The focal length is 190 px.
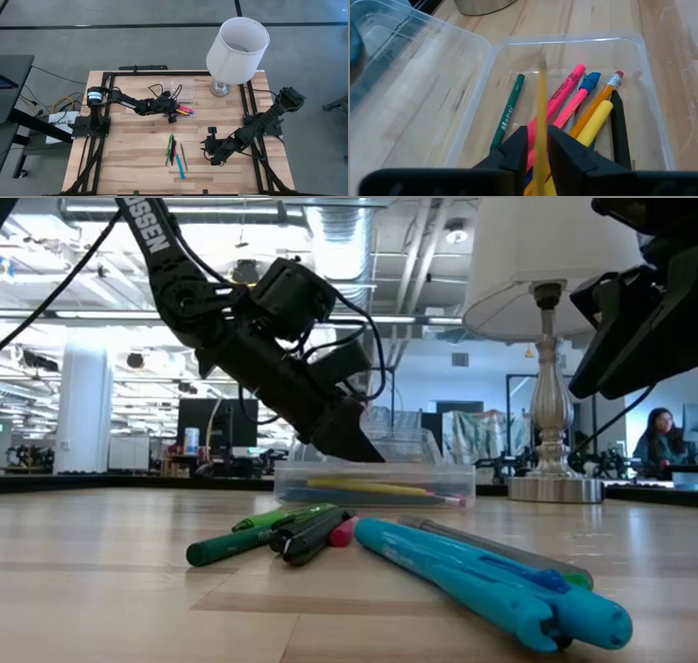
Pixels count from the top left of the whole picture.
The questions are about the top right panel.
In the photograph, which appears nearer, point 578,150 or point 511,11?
point 578,150

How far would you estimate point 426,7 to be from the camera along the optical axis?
0.340 meters

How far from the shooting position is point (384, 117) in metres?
0.211

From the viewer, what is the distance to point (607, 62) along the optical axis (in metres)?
0.185

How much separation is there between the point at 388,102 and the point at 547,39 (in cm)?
21.0

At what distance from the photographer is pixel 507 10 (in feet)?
0.942

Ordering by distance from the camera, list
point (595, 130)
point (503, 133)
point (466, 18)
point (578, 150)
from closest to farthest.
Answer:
1. point (578, 150)
2. point (595, 130)
3. point (503, 133)
4. point (466, 18)

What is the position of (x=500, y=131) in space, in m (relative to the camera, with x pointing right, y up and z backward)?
(-0.020, -0.029, -0.158)

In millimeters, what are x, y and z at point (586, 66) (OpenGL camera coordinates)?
(62, 31, -187)

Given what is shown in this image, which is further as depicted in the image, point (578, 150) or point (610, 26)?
point (610, 26)

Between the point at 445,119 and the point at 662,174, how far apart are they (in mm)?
187

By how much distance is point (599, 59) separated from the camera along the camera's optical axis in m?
0.189

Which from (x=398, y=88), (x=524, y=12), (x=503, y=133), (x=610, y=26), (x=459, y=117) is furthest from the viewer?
(x=524, y=12)

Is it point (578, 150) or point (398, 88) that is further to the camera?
point (398, 88)

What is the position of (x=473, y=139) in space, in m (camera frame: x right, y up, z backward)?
(-0.045, -0.037, -0.168)

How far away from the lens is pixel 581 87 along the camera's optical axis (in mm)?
159

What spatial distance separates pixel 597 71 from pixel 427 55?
9.01 inches

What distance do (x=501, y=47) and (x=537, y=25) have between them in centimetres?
5.7

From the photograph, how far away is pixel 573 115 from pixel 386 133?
0.635 ft

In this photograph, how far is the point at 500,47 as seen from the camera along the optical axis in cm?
23.7

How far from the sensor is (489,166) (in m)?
0.061

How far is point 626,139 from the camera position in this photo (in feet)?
0.437

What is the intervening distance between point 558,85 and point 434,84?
0.149 metres
